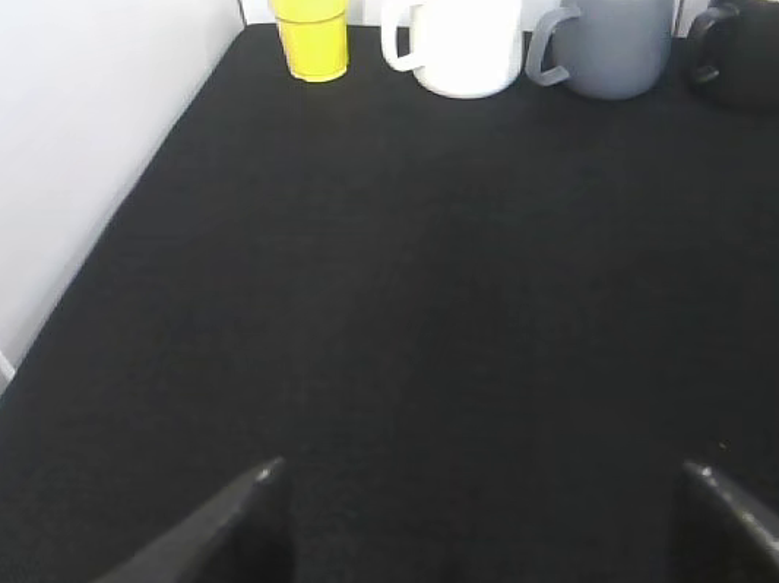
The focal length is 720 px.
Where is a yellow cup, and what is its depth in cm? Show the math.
Pixel: (312, 34)
Edge pixels: (281, 39), (347, 39)
Size in pixels = 347 − 281 = 66 px
Physical size ≈ 4.8 cm
Depth = focal length × physical size ÷ size in pixels = 720 × 4.8 ÷ 66 = 52.4 cm
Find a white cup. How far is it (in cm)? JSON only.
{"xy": [459, 40], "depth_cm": 49.9}
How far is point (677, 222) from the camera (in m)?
0.424
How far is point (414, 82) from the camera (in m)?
0.546
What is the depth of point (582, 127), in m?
0.499
